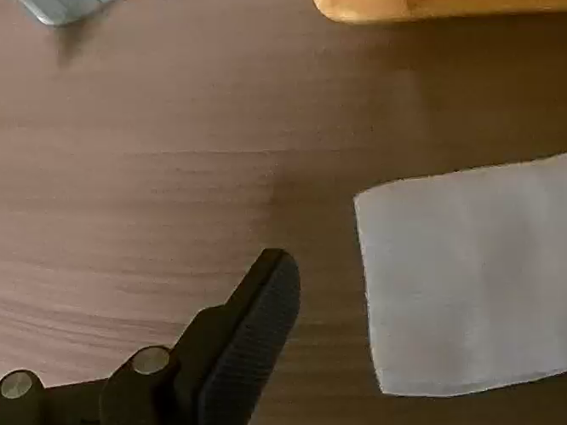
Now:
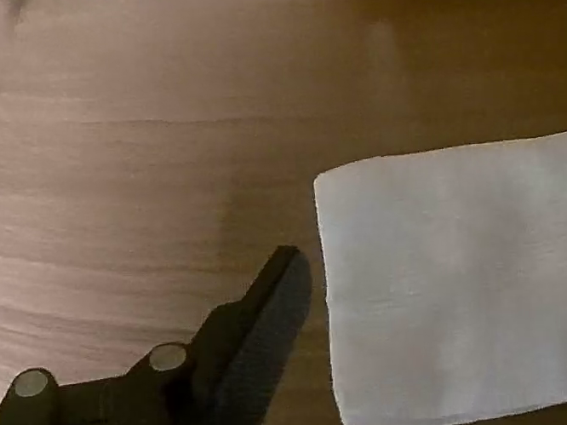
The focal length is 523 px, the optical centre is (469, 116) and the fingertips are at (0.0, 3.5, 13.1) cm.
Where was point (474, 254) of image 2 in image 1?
[487, 256]
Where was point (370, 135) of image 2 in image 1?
[398, 162]
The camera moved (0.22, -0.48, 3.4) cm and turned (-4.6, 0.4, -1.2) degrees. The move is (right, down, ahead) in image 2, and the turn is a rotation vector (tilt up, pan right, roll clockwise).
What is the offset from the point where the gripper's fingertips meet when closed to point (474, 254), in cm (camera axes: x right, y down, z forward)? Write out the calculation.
In image 1: (487, 256)
Lens distortion: small
Corrected for the turn = (487, 256) rotated by (4.6, -0.4, 1.2) degrees = (481, 212)
Disparity in y = 212 - 254 = -42 px
Pixels from centre = 212 - 116 = 96 px
Depth = (focal length * move down - pixels from centre * move ahead) / disparity = (523 * (-0.48) - 96 * 3.4) / (-42) = (-251.04 - 326.4) / (-42) = -577.44 / (-42) = 13.7 cm
Right of the camera = (x - centre x) * depth / focal length = (474 - 469) * 13.7 / 523 = 0.1 cm
Down from the camera = (y - centre y) * depth / focal length = (254 - 116) * 13.7 / 523 = 3.6 cm
From the fingertips = (right, down, depth) - fingertips = (0.1, 3.6, 13.7) - (0.0, 3.5, 13.1) = (0.1, 0.1, 0.6) cm
Would closing now pinch that exact spot? maybe
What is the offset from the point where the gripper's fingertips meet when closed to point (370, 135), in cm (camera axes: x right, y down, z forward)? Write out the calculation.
In image 1: (398, 162)
Lens distortion: small
Corrected for the turn = (398, 162) rotated by (4.6, -0.4, 1.2) degrees = (394, 118)
Disparity in x = 394 - 370 = 24 px
Pixels from centre = 394 - 469 = -75 px
Depth = (focal length * move right - pixels from centre * move ahead) / disparity = (523 * 0.22 - (-75) * 3.4) / 24 = (115.06 - (-255)) / 24 = 370.06 / 24 = 15.4 cm
Right of the camera = (x - centre x) * depth / focal length = (370 - 469) * 15.4 / 523 = -2.9 cm
Down from the camera = (y - centre y) * depth / focal length = (135 - 116) * 15.4 / 523 = 0.6 cm
From the fingertips = (right, down, depth) - fingertips = (-2.9, 0.6, 15.4) - (0.0, 3.5, 13.1) = (-2.9, -2.9, 2.3) cm
Would closing now pinch that exact spot? no
